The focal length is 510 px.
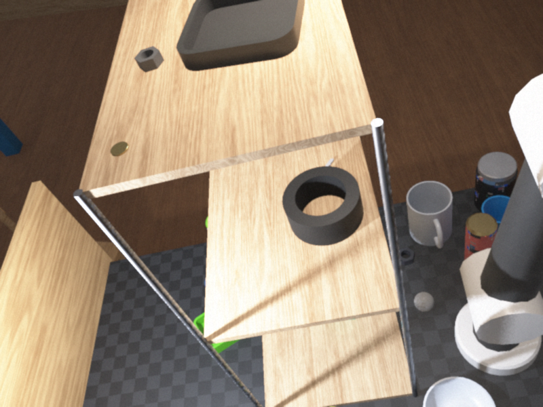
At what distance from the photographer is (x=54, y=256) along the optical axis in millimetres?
1061

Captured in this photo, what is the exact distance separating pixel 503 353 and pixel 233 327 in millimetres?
486

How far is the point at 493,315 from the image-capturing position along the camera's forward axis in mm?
742

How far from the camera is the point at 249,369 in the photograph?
39.49 inches

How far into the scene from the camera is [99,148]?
49.0 centimetres

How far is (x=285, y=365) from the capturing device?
978mm

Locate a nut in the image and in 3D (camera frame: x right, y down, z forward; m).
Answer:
[408,252], at (0.288, 0.103, 1.065)

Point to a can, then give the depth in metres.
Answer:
[479, 233], 0.909 metres

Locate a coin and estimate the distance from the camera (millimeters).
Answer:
(119, 148), 478 millimeters

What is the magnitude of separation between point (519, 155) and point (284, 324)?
1.836 m

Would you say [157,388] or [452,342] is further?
[157,388]

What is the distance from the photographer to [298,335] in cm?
101.0

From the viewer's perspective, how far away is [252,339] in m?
1.043

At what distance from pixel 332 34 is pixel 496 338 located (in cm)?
55.2

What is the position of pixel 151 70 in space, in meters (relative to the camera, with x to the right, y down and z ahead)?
(-0.132, -0.146, 0.556)

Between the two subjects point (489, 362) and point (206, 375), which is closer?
point (489, 362)

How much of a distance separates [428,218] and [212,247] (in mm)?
454

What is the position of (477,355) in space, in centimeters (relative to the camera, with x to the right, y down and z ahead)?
(35.5, 26.2, 87.3)

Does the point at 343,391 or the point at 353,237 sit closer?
the point at 353,237

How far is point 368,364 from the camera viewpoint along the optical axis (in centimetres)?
93.7
